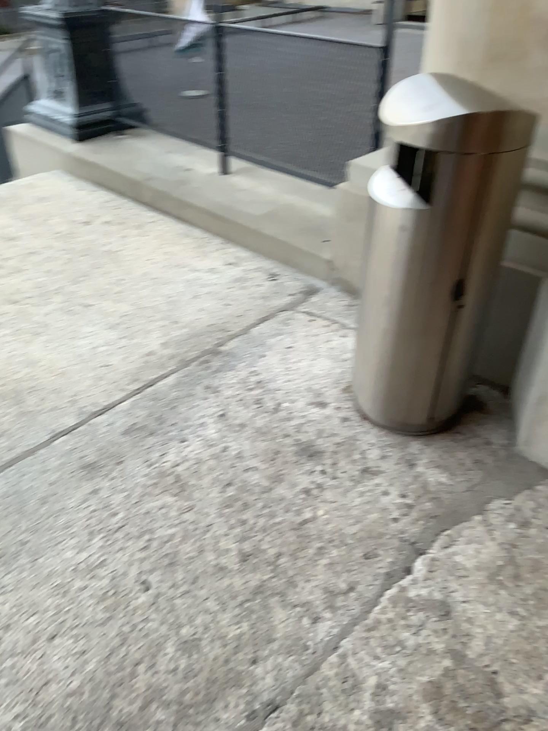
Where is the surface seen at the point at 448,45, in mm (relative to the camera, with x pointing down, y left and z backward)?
(-1131, -636, -2193)

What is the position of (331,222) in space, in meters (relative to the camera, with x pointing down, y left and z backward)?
(-0.65, -0.28, -2.93)

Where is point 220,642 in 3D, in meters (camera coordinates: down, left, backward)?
(0.68, 0.13, -1.45)

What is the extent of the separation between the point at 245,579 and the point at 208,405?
2.38 feet

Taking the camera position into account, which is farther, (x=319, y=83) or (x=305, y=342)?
(x=319, y=83)

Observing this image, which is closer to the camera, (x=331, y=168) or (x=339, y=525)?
(x=339, y=525)

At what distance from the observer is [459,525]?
68.4 inches

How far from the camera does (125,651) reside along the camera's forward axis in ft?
4.71

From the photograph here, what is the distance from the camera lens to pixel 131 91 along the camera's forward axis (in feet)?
13.4

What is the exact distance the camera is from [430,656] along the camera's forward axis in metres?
1.42

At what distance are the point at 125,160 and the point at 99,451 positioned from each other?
2600 millimetres

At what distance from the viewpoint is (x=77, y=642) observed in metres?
1.46

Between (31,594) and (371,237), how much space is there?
1.41 metres

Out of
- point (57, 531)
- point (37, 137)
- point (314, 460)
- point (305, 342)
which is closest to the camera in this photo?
point (57, 531)

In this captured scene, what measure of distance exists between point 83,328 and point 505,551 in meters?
1.85

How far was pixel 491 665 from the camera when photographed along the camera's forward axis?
1.40m

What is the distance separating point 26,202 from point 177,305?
1.71m

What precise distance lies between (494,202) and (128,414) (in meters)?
1.36

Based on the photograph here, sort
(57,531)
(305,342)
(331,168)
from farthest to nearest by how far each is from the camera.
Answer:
(331,168), (305,342), (57,531)

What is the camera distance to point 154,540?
170 cm

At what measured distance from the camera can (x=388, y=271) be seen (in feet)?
5.63

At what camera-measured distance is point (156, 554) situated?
1659 mm
